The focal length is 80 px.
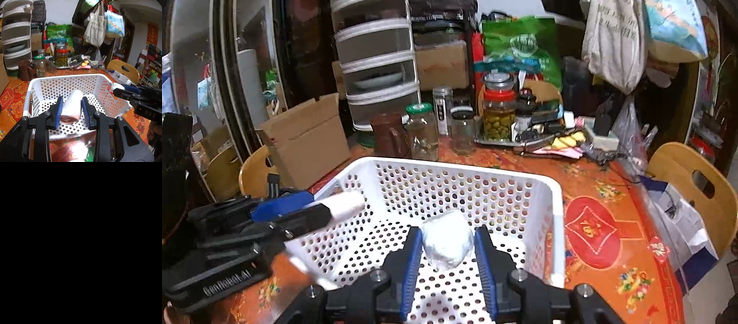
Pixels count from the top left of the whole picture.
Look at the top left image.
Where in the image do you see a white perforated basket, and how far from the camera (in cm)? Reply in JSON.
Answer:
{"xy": [61, 77], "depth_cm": 28.2}

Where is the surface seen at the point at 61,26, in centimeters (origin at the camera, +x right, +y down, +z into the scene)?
(-23.4, -73.3, 81.2)

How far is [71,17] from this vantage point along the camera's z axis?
3.311 feet

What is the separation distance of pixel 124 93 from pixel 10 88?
0.54m

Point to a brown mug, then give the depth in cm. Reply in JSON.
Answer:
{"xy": [25, 69], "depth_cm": 36.0}

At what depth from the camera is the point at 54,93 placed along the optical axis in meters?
0.30

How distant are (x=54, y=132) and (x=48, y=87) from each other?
0.573 ft

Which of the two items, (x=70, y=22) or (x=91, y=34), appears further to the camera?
(x=70, y=22)

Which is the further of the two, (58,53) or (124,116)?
(58,53)

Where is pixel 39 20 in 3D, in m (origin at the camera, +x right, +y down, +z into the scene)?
(-0.474, -0.733, 0.599)

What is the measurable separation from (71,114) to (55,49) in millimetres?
595

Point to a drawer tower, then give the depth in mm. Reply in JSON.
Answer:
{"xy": [16, 42], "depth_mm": 313}

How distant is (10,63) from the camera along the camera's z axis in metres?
0.34

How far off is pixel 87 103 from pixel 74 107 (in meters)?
0.02

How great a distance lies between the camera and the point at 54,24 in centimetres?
94.5

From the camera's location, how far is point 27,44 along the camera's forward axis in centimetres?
40.0

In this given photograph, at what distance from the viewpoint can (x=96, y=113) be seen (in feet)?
0.26

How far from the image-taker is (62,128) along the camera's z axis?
0.23 metres

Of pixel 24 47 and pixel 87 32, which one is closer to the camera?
pixel 24 47

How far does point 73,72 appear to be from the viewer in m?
0.58
